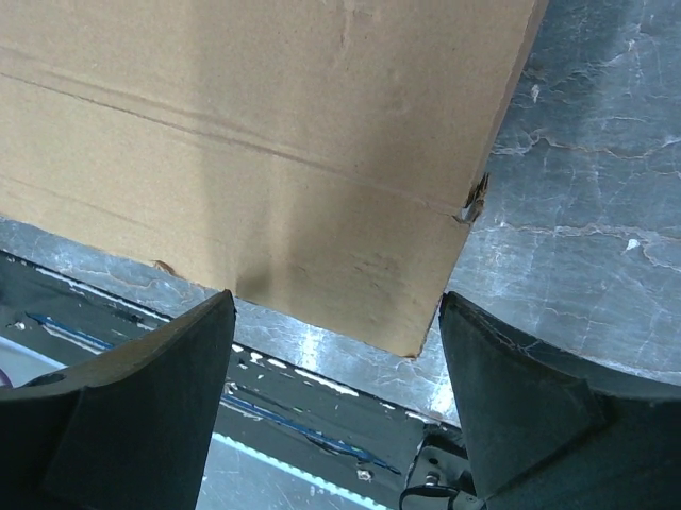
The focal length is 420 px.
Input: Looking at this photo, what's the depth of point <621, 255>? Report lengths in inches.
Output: Approx. 7.2 in
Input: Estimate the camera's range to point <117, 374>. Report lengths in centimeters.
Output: Approx. 7.7 cm
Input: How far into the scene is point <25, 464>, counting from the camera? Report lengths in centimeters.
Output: Approx. 5.4 cm
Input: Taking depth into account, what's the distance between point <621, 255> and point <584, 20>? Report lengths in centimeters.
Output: Approx. 9.9 cm
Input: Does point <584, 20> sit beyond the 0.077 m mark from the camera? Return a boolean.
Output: True
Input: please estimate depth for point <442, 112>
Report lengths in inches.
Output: Approx. 3.9 in
